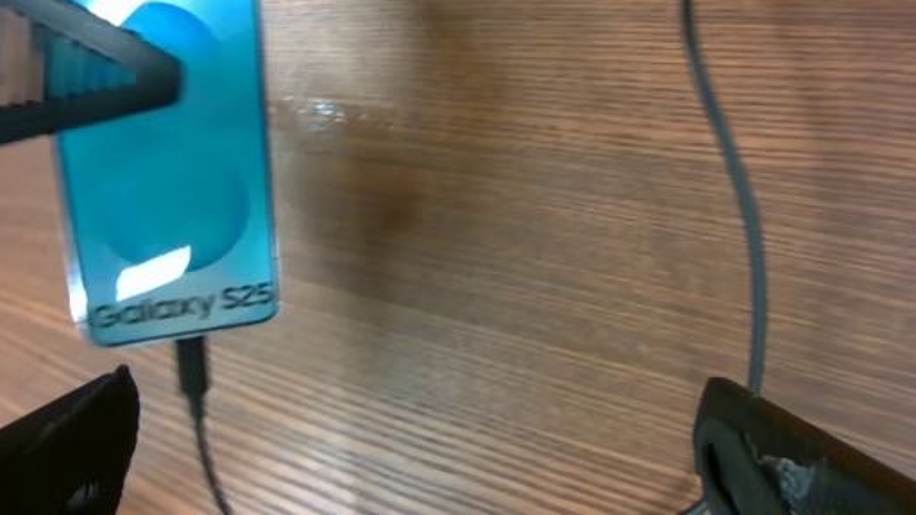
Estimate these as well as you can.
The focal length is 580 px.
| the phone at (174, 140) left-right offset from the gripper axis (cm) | left 8.3 |
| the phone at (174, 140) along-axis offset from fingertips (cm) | 11.3 |
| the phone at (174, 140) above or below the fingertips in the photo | above |
